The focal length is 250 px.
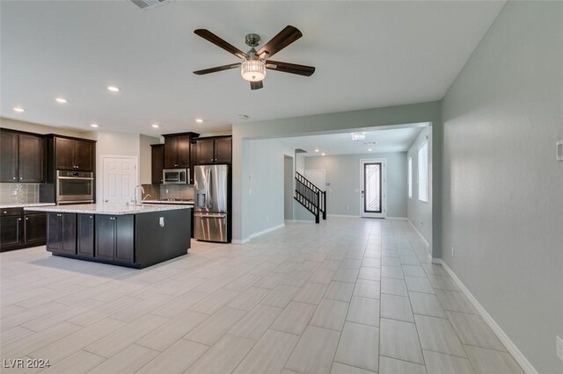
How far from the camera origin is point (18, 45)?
2588 millimetres

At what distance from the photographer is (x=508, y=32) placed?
2012 mm

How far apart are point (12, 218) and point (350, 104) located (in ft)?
22.9

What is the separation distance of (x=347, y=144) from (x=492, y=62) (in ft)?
20.4

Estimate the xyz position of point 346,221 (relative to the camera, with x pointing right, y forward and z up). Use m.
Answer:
(2.42, 9.53, -1.30)

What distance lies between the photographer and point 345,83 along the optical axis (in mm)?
3559

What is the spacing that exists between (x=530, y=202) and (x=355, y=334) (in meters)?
1.65

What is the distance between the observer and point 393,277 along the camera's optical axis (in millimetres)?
3604

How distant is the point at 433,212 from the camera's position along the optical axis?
14.0 ft

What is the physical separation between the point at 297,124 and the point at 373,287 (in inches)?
133

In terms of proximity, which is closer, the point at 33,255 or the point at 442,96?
the point at 442,96

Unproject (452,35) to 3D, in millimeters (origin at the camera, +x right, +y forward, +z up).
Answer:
(1638, 2436, 1453)

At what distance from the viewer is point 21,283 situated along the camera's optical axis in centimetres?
337

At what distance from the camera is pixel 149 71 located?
126 inches

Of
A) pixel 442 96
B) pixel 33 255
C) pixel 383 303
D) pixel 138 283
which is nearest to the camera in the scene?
pixel 383 303

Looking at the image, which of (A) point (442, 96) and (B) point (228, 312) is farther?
(A) point (442, 96)

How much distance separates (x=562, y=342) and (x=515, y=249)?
696 millimetres

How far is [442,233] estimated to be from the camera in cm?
409

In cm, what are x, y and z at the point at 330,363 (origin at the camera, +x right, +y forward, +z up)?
(35, 184, -128)

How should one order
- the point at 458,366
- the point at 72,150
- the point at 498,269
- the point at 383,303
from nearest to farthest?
the point at 458,366
the point at 498,269
the point at 383,303
the point at 72,150

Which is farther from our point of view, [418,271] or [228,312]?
[418,271]

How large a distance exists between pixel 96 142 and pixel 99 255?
3.78m

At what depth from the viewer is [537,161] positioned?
1675 mm
